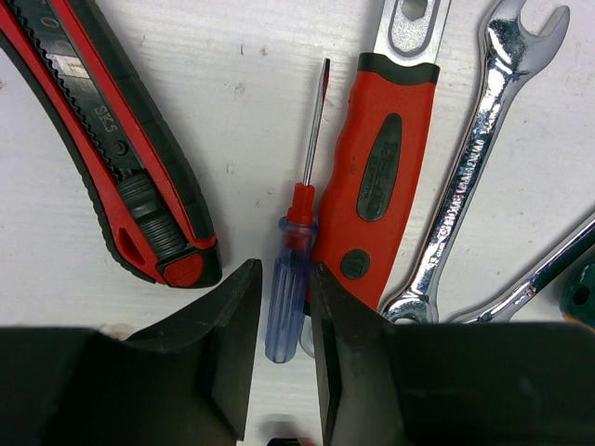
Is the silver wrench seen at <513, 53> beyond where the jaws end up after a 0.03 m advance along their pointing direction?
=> Yes.
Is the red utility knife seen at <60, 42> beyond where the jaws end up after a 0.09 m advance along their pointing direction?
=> No.
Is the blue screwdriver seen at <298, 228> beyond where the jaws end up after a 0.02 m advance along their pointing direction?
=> No.
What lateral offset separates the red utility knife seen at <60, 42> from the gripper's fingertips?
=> Maybe 7.2 cm left.
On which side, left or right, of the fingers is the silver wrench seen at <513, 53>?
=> The answer is right.
